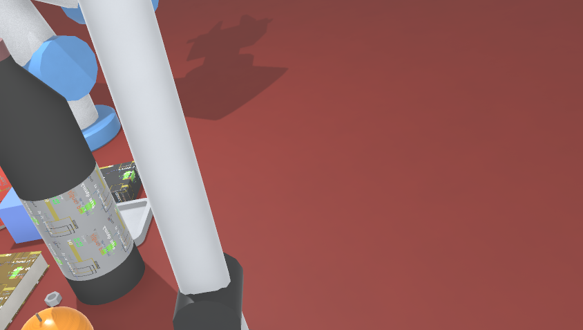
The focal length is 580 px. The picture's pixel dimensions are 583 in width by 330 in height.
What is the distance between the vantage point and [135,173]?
88.2 cm

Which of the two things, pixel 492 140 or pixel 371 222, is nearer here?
pixel 371 222

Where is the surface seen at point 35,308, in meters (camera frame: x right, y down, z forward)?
(-0.310, 0.174, 0.703)

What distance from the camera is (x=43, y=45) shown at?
37.13 inches

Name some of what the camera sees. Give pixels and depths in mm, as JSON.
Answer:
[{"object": "nut", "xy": [53, 299], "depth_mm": 697}]

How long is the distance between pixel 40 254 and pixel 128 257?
0.155 m

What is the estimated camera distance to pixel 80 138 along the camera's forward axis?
2.021ft

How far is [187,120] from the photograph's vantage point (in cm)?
105.2

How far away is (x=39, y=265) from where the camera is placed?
753 mm

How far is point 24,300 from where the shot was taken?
2.361ft

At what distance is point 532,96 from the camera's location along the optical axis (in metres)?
0.857

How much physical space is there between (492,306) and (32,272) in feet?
1.818

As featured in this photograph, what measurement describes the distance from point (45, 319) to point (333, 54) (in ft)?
2.519

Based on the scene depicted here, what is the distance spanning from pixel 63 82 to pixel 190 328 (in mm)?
646

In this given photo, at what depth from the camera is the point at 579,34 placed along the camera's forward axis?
99.0 centimetres

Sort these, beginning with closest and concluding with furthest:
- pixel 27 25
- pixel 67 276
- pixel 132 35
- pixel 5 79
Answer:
pixel 132 35
pixel 5 79
pixel 67 276
pixel 27 25

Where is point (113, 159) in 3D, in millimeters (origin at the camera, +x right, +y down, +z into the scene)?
(-303, -9, 989)

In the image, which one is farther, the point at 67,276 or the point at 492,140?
the point at 492,140
